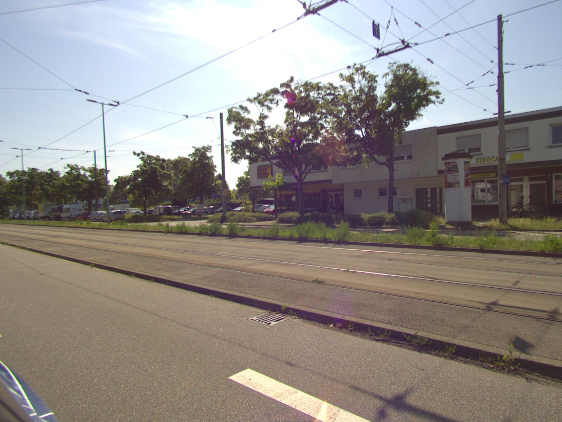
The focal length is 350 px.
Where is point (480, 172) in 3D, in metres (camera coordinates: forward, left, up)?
(26.52, -15.50, 2.88)

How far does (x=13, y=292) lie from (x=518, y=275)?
980cm

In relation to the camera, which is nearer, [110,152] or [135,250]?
[135,250]

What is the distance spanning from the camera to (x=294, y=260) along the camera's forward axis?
952cm

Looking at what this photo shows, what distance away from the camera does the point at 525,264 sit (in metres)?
7.56

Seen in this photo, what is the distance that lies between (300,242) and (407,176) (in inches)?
713

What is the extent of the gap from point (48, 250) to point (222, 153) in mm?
21534

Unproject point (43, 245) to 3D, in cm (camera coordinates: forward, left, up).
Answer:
(1707, 1119, -159)

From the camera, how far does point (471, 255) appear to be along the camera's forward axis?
9.10m

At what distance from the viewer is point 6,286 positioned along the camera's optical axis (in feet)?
25.3

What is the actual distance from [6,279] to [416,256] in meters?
10.3

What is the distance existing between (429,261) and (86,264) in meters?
9.78

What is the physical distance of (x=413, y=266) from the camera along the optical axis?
25.7 ft

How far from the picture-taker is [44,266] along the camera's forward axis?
35.6ft

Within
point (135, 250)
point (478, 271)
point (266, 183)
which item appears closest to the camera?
point (478, 271)

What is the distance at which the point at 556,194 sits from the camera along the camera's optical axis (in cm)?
2327

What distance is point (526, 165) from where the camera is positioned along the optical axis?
22.8 meters

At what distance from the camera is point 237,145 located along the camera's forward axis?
2630 centimetres

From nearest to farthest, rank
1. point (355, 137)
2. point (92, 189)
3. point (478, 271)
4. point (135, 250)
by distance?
point (478, 271) < point (135, 250) < point (355, 137) < point (92, 189)

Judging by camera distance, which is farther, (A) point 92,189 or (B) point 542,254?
(A) point 92,189

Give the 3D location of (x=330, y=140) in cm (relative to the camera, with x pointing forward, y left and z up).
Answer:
(2949, -424, 581)

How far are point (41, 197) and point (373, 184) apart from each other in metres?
71.0

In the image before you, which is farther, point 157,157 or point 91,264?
point 157,157
